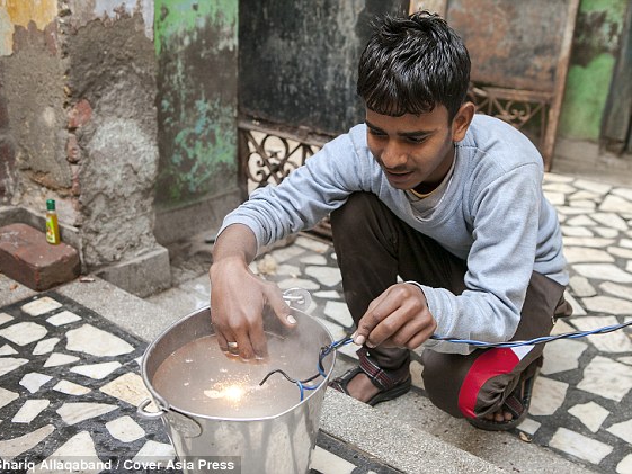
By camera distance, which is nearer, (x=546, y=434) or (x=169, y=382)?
(x=169, y=382)

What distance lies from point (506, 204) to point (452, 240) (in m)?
0.33

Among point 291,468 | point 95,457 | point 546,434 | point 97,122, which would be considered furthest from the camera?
point 97,122

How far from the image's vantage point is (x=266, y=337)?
167cm

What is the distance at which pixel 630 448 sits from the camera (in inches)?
85.8

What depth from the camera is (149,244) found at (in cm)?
308

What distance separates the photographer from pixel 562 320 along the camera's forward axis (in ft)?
9.86

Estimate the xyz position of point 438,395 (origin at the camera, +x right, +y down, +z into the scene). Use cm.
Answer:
(39, 50, 203)

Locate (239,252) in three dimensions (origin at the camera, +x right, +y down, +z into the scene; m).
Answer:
(-0.20, 0.04, 1.70)

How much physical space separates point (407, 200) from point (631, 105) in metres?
4.54

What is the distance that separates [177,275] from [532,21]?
3.88 metres

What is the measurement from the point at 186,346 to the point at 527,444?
1261 mm

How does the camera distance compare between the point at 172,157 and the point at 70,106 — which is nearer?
the point at 70,106

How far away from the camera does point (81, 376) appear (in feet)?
7.05

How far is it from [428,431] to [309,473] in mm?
680

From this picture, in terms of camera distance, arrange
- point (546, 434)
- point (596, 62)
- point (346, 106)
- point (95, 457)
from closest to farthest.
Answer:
point (95, 457)
point (546, 434)
point (346, 106)
point (596, 62)

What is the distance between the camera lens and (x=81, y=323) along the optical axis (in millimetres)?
2471

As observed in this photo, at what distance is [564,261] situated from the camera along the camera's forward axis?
224cm

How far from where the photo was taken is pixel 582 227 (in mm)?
4148

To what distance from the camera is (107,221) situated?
9.39 ft

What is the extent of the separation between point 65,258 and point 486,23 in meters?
4.33

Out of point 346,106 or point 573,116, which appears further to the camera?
point 573,116

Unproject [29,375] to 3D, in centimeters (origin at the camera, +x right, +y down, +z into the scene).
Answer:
(-94, 46, 215)
